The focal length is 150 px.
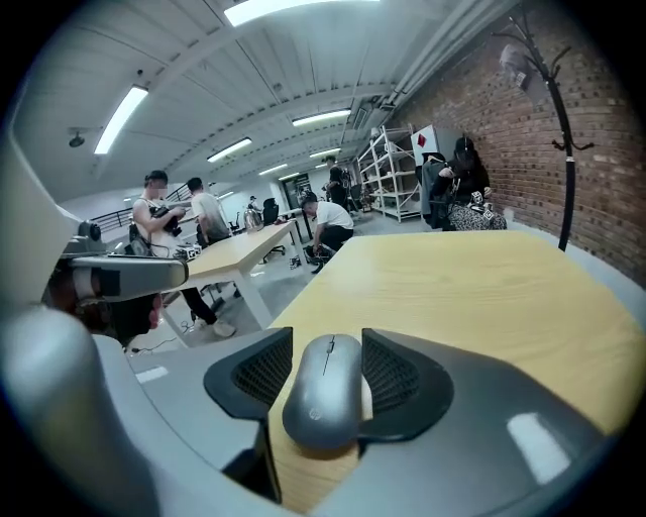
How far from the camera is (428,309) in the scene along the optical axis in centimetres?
17.5

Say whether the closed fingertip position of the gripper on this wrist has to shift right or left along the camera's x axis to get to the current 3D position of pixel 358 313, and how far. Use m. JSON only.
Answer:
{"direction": "right", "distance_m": 0.055}

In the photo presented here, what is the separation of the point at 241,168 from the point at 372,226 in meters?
4.93

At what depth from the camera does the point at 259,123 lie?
7.775 ft

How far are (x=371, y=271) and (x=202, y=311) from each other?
172.0cm

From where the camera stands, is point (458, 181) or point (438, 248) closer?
point (438, 248)

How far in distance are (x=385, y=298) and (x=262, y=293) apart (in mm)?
1837

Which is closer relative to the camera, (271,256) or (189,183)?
(189,183)

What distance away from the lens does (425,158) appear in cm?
129.6

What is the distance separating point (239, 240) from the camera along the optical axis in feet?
3.42

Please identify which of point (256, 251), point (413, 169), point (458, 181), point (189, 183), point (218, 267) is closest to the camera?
point (218, 267)

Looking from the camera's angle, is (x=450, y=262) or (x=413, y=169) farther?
(x=413, y=169)

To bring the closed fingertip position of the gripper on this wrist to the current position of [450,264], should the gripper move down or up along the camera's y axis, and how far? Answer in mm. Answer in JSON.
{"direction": "up", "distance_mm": 38}

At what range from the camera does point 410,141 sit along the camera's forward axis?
100.01 inches

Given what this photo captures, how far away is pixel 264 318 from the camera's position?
635 mm

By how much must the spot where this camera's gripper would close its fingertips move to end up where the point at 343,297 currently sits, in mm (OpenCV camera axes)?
(38, 16, 141)

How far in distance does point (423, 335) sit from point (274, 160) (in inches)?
240.00

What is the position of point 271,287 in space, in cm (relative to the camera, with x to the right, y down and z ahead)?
(-69.1, 40.0, 187.5)

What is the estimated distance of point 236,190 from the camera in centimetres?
509.0

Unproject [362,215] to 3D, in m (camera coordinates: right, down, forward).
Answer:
(1.217, -1.301, 4.716)

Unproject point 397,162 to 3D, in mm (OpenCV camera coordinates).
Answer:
(1814, -2362, 3264)

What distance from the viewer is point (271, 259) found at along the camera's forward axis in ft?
9.70

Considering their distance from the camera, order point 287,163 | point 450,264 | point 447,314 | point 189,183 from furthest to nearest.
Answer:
point 287,163 > point 189,183 > point 450,264 > point 447,314

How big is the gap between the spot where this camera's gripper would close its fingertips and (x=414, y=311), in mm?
148

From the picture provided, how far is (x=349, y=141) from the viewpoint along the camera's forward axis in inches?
190.20

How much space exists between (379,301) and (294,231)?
1214 mm

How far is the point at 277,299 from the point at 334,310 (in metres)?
1.53
